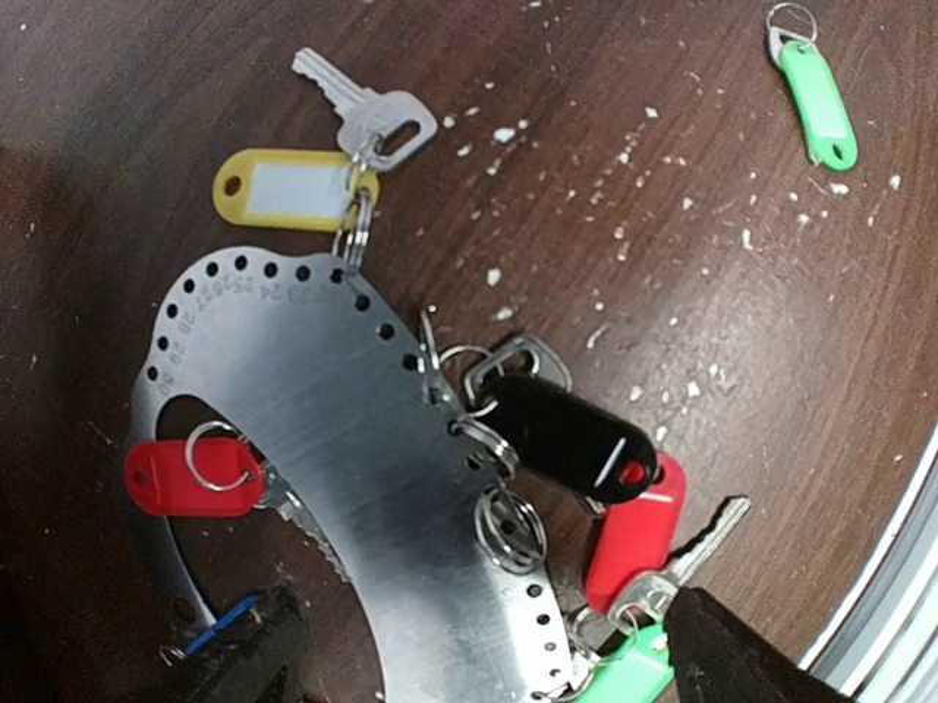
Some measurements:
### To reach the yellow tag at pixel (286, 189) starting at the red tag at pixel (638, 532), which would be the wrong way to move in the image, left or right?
Right.

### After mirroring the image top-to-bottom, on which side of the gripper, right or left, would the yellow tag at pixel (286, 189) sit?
Left.

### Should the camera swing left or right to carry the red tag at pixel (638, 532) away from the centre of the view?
Left.

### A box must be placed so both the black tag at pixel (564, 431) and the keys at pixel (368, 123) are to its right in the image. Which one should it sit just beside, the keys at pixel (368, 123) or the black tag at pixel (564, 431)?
The keys.

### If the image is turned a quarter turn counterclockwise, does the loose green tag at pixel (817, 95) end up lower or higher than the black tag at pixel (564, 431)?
Higher.

